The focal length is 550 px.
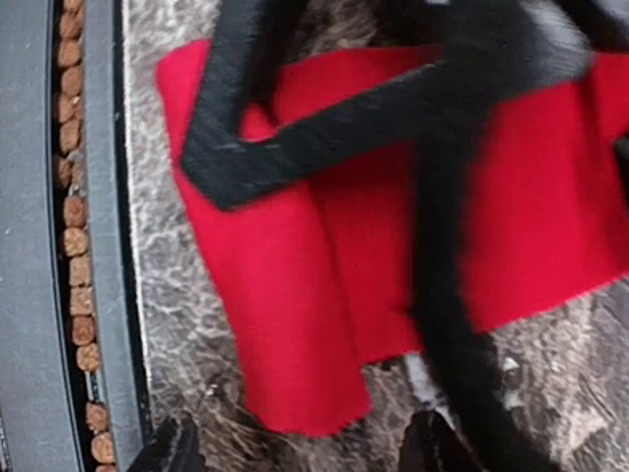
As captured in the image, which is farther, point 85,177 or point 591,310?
point 591,310

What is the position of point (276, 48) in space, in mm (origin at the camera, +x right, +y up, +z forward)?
(-7, 38, 106)

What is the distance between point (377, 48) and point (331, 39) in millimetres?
14

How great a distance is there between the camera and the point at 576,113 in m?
0.14

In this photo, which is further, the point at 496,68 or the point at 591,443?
the point at 591,443

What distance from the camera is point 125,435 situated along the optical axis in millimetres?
127

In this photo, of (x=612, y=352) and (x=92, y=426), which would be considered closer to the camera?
(x=92, y=426)

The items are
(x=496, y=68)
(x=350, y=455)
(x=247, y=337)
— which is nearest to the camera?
(x=496, y=68)

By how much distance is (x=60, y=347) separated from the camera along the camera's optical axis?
0.12 m

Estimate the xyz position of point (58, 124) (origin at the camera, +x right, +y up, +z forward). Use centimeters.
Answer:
(-6.7, 3.0, 13.2)

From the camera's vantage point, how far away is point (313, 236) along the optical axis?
11.5 cm

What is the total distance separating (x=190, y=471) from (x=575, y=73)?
80mm

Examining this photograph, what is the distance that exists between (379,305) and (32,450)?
9.8cm

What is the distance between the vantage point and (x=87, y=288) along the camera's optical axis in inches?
5.25

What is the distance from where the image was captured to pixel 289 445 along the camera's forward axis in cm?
13.4

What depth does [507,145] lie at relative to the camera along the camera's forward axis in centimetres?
14.1

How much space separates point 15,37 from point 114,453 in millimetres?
113

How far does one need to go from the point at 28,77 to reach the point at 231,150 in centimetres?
6.7

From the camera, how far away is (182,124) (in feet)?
0.39

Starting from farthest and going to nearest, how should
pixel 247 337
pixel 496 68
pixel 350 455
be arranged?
1. pixel 350 455
2. pixel 247 337
3. pixel 496 68

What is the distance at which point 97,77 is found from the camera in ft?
0.43

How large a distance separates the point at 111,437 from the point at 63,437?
0.51 inches

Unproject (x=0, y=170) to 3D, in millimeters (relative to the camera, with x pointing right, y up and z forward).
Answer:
(-80, 17, 125)
